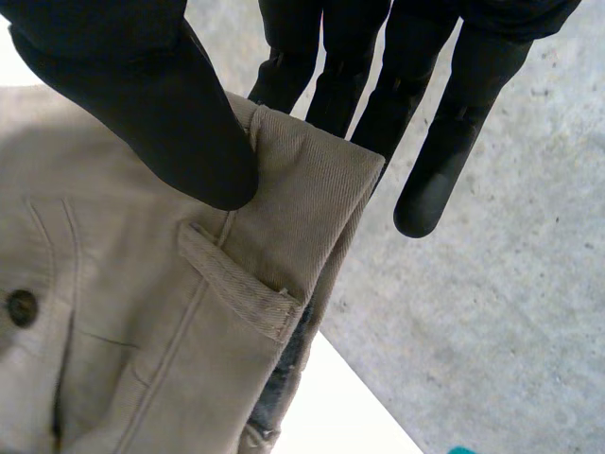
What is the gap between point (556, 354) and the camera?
1.943ft

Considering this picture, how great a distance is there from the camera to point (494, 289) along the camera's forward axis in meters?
0.625

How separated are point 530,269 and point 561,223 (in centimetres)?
8.5

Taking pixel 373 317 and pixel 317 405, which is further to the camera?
pixel 373 317

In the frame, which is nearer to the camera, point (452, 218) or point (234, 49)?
point (452, 218)

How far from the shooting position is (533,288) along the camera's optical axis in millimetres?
602

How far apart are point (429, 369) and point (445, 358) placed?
3.5 cm

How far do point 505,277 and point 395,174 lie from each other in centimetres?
25.5

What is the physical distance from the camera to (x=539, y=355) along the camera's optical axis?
60.1 cm

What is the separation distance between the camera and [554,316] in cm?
59.2

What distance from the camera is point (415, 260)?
67.6 centimetres

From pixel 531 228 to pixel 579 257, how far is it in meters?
0.080

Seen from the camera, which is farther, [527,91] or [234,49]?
[234,49]

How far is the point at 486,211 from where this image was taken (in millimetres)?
627

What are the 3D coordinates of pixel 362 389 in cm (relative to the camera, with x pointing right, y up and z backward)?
(12.0, -31.2, -70.1)

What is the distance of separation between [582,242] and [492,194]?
0.491ft

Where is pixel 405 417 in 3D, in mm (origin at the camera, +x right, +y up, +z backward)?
(198, -362, -690)

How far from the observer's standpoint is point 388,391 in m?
0.701

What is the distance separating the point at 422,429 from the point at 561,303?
1.081ft

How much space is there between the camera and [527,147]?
1.970 ft

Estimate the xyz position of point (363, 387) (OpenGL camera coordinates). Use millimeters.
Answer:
(123, -312, -708)
